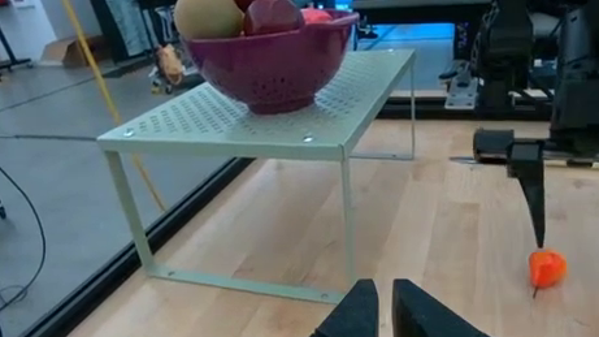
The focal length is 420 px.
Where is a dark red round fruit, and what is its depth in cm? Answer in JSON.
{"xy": [273, 13], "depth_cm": 30.5}
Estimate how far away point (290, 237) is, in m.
0.476
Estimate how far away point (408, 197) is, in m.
0.528
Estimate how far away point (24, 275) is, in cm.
195.6
